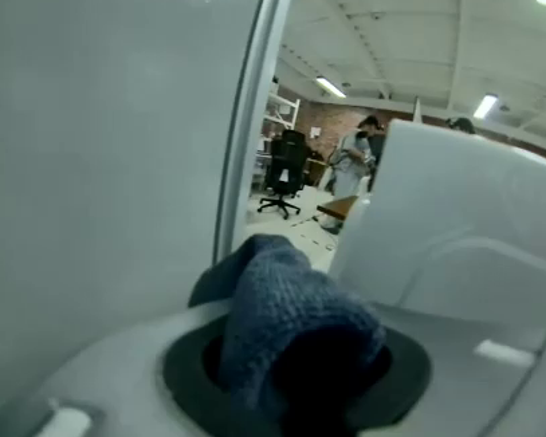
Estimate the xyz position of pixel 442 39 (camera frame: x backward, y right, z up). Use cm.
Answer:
(-146.4, 214.1, 219.5)

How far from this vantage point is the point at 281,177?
2508 millimetres

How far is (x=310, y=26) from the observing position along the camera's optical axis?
7.125 feet

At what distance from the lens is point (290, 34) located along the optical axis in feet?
8.218

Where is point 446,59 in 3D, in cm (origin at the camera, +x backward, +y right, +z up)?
(-180.9, 252.5, 223.8)

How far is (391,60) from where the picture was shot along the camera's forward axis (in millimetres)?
2492

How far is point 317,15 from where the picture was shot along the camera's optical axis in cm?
186.9

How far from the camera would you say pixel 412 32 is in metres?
1.602

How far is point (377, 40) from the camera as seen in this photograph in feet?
6.777

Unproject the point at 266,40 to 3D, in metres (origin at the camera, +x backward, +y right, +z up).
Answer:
(-0.223, -0.012, 0.251)

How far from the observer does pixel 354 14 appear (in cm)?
164.5

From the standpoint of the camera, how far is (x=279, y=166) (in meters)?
2.477
